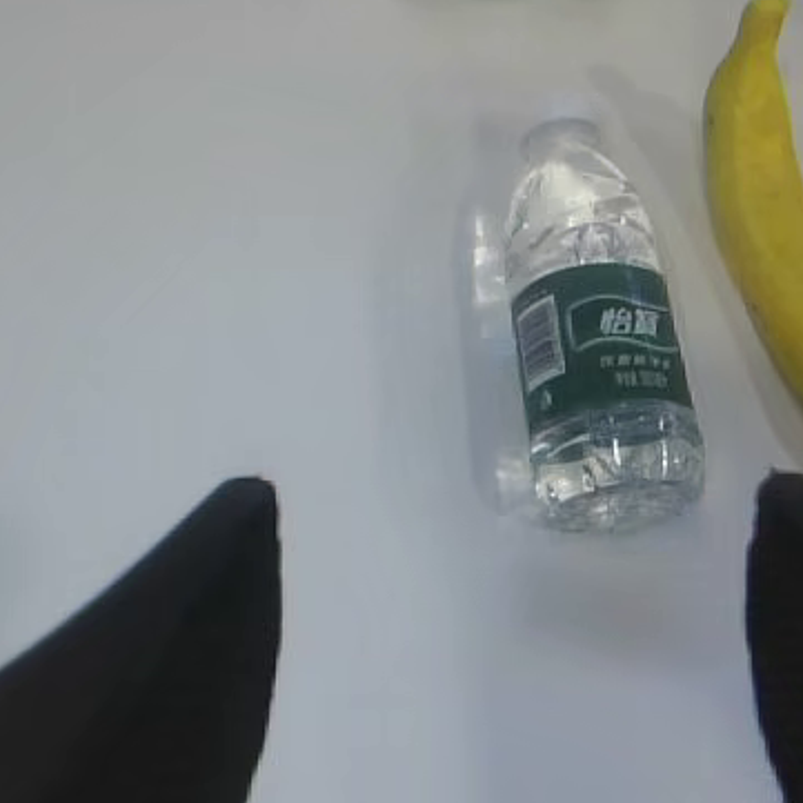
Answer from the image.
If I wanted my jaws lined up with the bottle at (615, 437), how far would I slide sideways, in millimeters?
Approximately 36 millimeters right.
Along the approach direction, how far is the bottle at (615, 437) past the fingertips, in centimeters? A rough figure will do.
21 centimeters along the approach axis.
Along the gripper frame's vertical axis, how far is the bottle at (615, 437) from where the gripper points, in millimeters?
The gripper should go 108 millimeters down.
